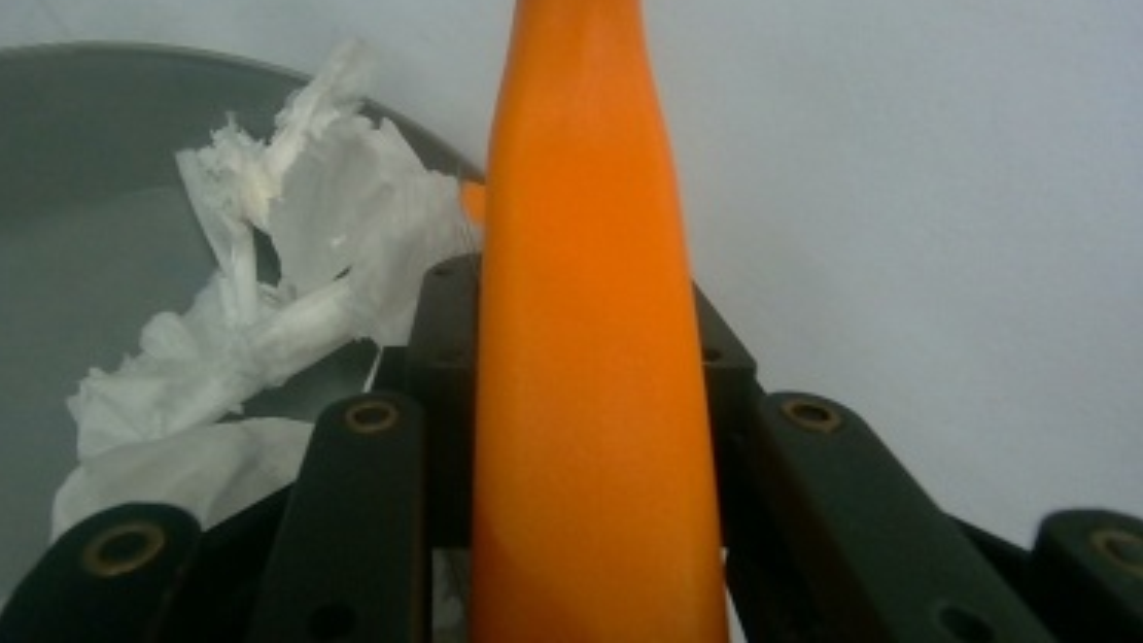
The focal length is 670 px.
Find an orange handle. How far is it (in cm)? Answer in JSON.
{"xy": [594, 480], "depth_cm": 6.7}
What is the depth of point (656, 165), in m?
0.08
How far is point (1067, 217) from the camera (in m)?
0.15
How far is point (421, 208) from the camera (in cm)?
13.8
